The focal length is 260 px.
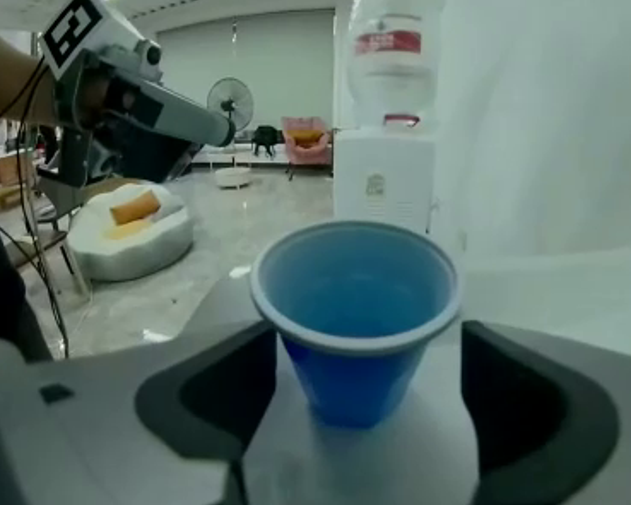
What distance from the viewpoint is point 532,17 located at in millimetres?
347

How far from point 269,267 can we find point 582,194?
60.1 centimetres

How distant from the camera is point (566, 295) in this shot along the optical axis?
14.4 centimetres

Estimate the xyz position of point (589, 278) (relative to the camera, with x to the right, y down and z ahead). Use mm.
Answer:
(216, 35, 144)

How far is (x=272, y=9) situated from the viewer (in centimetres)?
292.2

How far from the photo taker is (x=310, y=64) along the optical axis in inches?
128.49

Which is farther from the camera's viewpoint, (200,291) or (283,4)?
(283,4)

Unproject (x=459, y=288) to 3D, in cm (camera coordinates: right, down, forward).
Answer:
(4.5, 1.3, 7.5)

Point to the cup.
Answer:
[356, 315]

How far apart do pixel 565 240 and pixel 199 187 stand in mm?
3636

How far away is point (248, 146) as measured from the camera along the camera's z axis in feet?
12.949

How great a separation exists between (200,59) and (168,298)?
427.0 cm

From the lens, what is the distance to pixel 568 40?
0.264 m

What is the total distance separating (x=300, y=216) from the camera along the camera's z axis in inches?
92.26

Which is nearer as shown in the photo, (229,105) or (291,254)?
(291,254)

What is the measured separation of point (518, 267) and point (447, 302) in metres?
0.142

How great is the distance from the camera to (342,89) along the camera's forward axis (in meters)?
3.323
